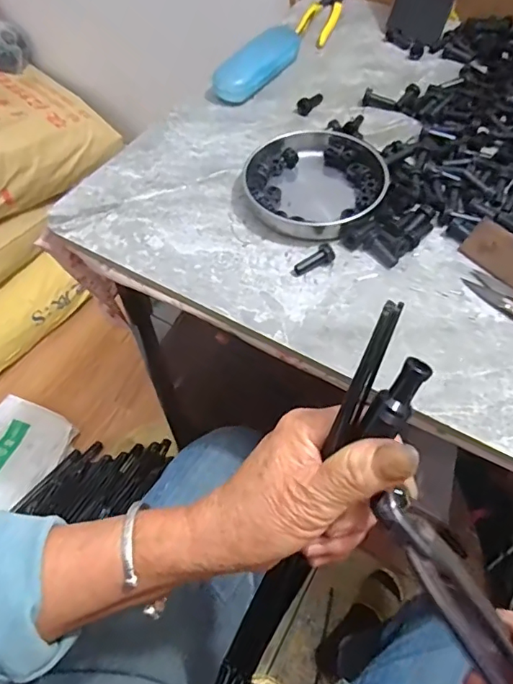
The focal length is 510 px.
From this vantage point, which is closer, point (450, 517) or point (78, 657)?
point (78, 657)

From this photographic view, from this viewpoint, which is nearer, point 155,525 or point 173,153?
point 155,525

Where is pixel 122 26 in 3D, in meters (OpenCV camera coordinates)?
(-0.442, -1.044, 1.699)

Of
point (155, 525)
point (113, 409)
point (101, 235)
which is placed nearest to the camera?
point (155, 525)

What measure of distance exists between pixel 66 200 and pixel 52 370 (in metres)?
0.916

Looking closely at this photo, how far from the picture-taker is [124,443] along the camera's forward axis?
3.967 ft

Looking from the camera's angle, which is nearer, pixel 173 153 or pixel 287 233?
pixel 287 233

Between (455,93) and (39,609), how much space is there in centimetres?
66.0

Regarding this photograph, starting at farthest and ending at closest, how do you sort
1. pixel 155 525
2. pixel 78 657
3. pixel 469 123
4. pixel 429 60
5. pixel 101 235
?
pixel 429 60 > pixel 469 123 > pixel 101 235 > pixel 78 657 > pixel 155 525

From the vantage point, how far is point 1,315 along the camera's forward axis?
1.298 meters

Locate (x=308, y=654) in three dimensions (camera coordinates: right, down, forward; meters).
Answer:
(0.100, 0.605, 0.996)

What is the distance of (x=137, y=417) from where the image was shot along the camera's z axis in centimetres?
128.3

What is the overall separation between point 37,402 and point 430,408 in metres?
1.168

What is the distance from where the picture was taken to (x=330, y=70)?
26.74 inches

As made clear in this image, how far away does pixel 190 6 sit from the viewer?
5.909 ft

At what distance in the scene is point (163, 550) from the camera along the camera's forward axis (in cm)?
26.2

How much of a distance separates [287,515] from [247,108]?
53.6cm

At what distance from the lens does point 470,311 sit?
1.475 ft

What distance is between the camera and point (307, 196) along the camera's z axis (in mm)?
556

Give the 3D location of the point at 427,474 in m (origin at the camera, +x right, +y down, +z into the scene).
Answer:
(0.372, 0.289, 1.119)

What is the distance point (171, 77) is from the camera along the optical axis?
5.947ft

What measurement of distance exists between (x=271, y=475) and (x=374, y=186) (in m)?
0.362

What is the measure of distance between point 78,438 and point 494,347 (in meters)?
1.058
